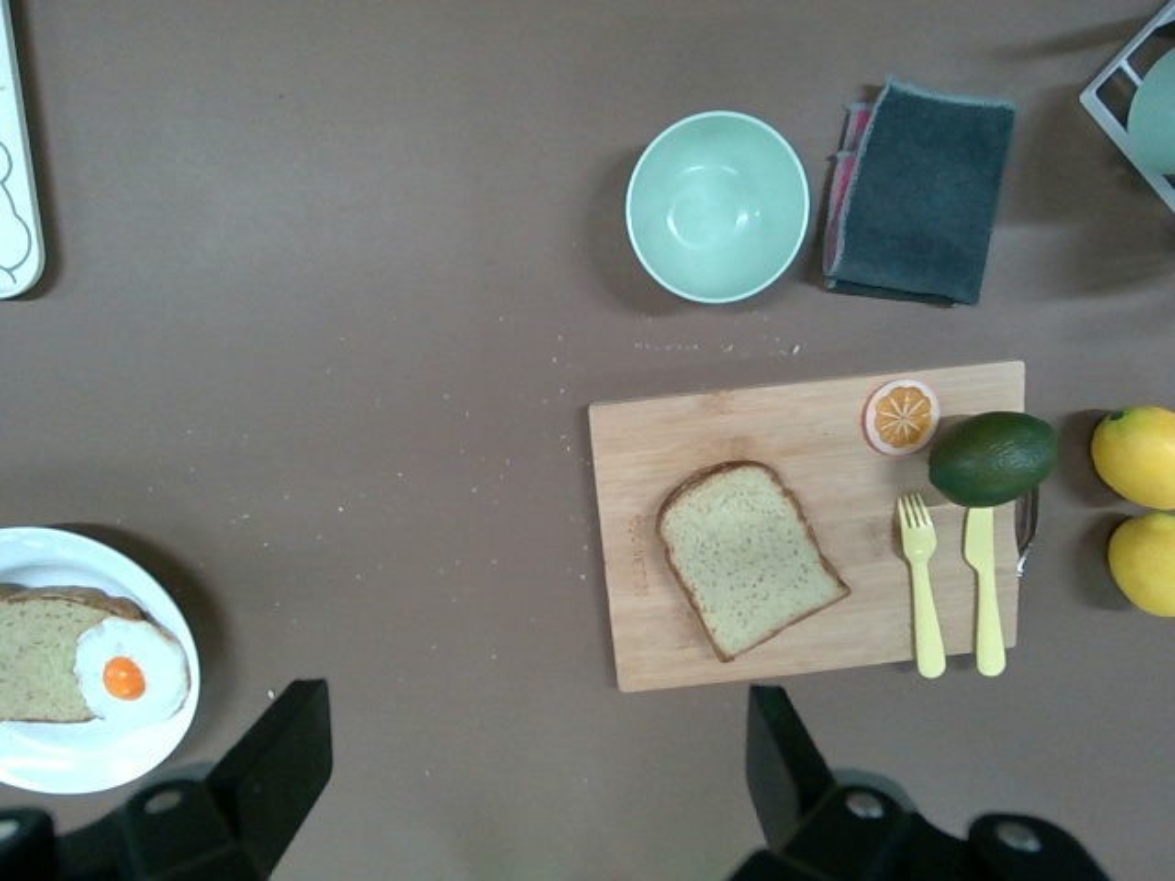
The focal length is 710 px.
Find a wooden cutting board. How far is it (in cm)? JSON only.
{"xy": [801, 430], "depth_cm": 53.4}
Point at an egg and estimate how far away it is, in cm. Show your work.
Location: (133, 669)
Opposite edges: (76, 664), (187, 679)
Apparent size = sqrt((187 - 76)**2 + (679 - 664)**2) = 112 px
Real size ~ 8.8 cm
Depth = focal length * real size / apparent size = 710 * 8.8 / 112 = 55.8 cm
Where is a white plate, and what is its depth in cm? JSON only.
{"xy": [87, 757], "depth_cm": 56.4}
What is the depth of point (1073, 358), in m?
0.536
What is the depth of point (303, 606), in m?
0.566
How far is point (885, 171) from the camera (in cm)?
48.1
